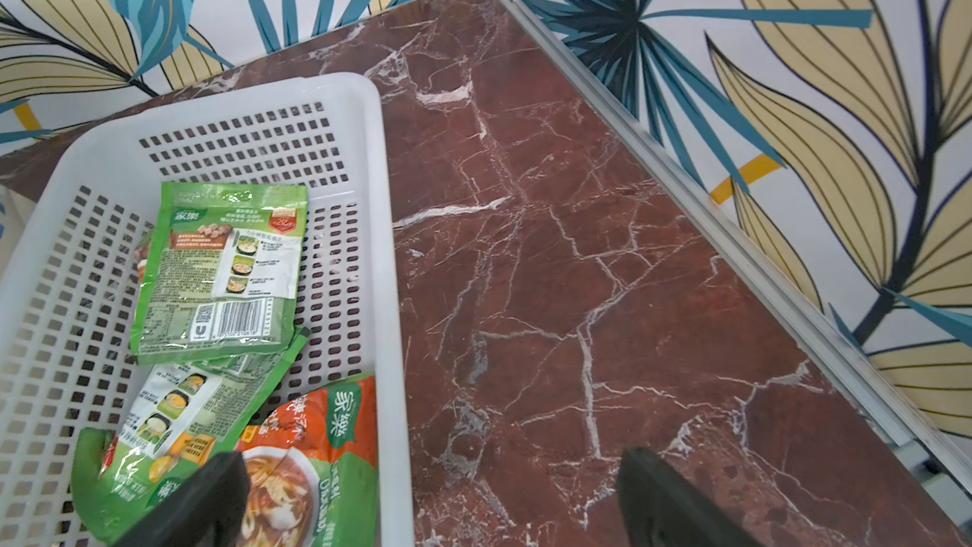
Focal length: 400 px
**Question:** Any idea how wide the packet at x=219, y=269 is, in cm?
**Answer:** 12.6 cm

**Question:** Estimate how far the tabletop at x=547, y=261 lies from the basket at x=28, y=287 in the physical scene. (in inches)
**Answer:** 15.0 in

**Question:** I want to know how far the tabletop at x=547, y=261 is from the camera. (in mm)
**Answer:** 336 mm

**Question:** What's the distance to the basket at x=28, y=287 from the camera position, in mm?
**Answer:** 271 mm

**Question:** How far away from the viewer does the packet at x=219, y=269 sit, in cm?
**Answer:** 33.9 cm

